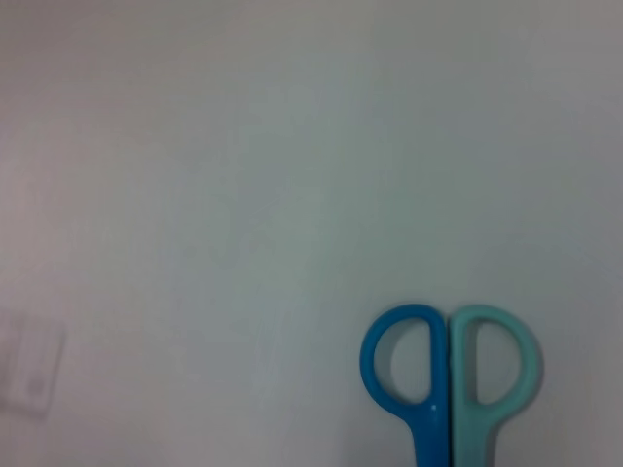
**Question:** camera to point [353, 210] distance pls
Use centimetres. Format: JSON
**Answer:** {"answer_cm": 20}

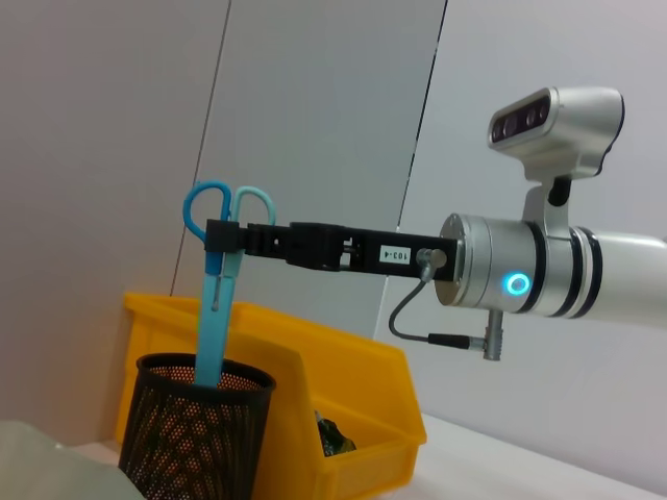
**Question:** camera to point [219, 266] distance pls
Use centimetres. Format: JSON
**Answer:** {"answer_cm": 36}

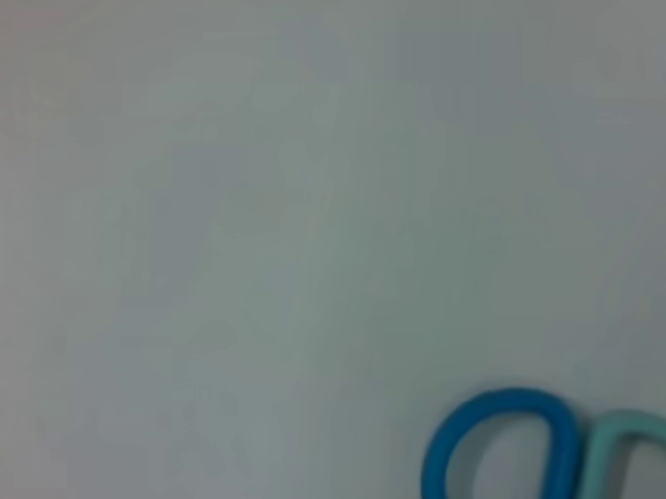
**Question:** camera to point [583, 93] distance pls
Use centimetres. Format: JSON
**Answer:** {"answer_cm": 20}

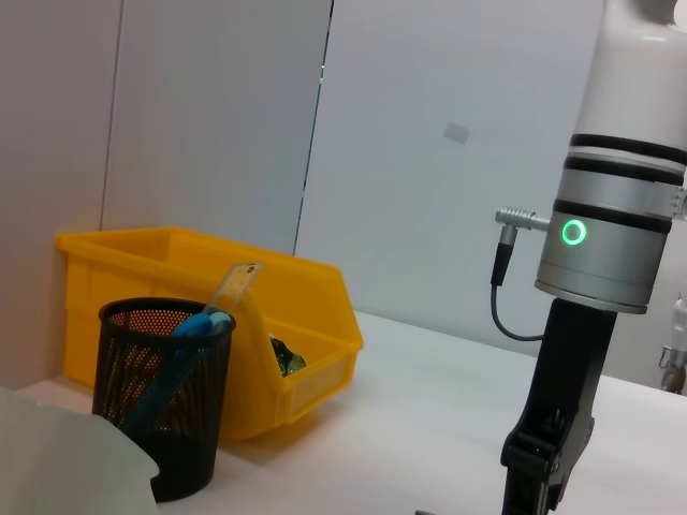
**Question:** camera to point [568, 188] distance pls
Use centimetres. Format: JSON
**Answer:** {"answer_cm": 30}

